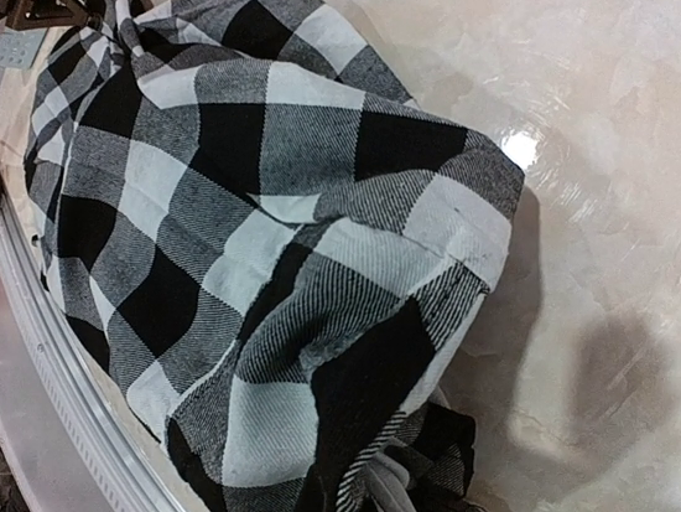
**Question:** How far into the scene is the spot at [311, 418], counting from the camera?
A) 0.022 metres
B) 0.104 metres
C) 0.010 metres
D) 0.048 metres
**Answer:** B

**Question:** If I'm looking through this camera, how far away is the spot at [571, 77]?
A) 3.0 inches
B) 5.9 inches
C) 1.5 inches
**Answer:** B

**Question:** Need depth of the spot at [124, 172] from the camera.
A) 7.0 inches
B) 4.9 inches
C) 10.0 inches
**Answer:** A

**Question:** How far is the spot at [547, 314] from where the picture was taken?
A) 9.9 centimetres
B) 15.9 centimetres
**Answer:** B

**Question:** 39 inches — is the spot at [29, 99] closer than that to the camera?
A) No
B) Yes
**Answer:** B

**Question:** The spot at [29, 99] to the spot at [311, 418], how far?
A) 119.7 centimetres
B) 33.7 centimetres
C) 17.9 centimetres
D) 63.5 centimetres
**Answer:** D

